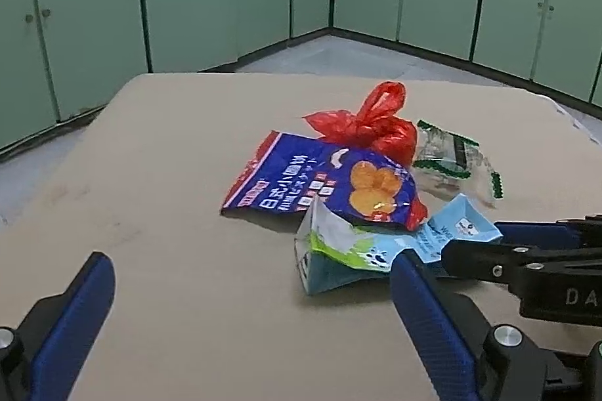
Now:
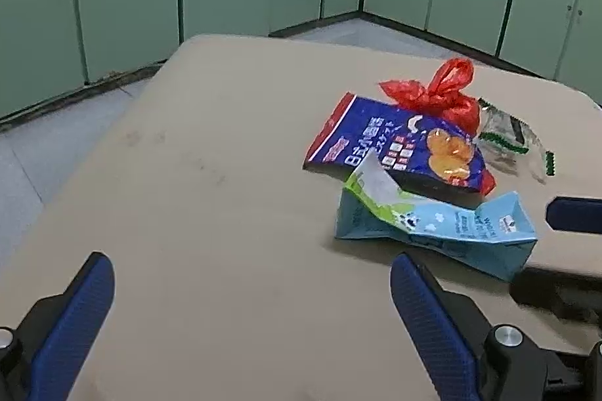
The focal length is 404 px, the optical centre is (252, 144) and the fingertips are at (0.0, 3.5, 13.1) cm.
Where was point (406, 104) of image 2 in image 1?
[333, 137]
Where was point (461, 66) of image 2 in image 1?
[392, 90]
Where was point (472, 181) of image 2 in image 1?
[397, 215]
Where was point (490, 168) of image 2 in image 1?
[424, 197]
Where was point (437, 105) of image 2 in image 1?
[365, 136]
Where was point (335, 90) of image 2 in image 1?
[263, 129]
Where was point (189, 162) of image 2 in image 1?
[107, 218]
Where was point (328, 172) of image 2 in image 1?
[246, 217]
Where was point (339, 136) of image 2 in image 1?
[258, 179]
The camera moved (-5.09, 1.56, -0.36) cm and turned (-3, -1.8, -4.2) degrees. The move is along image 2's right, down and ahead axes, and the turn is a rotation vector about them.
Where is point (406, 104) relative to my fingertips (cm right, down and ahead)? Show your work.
In image 1: (333, 137)
Lens distortion: too large to triangulate
Estimated depth ≈ 30.6 cm
Right of the camera ≈ 12.3 cm
Down from the camera ≈ -3.2 cm
From the fingertips = (right, down, depth) - fingertips = (12.3, -3.2, 30.6) - (0.0, 3.5, 13.1) = (12.3, -6.7, 17.5) cm
Would closing now pinch that exact spot? no
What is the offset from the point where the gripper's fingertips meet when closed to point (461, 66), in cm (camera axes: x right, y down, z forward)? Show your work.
In image 1: (392, 90)
Lens distortion: too large to triangulate
Estimated depth ≈ 29.6 cm
Right of the camera ≈ 17.2 cm
Down from the camera ≈ -6.5 cm
From the fingertips = (right, down, depth) - fingertips = (17.2, -6.5, 29.6) - (0.0, 3.5, 13.1) = (17.2, -10.0, 16.5) cm
Would closing now pinch that exact spot? no
